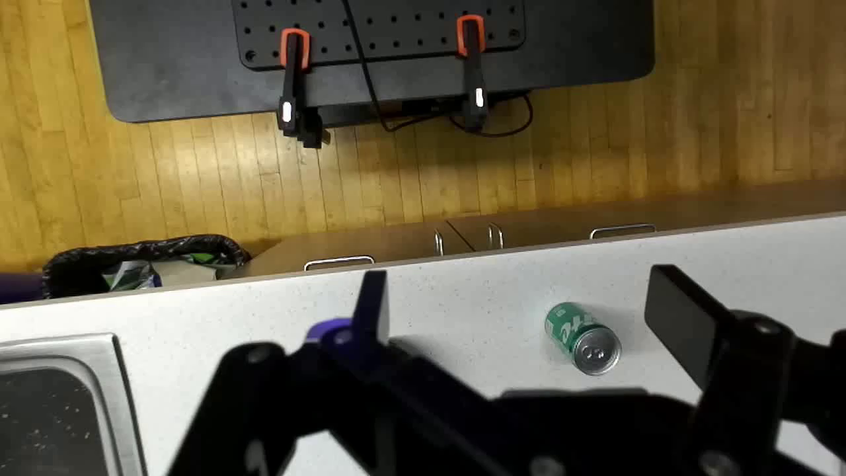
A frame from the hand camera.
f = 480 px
Prompt: please estimate depth for the can
(in millimetres) A rough figure will do. Spell it out.
Response: five hundred thirty-six millimetres

Prompt: Figure out the length of the can. (in millimetres) A rough figure will do. Spell it out.
Response: one hundred five millimetres

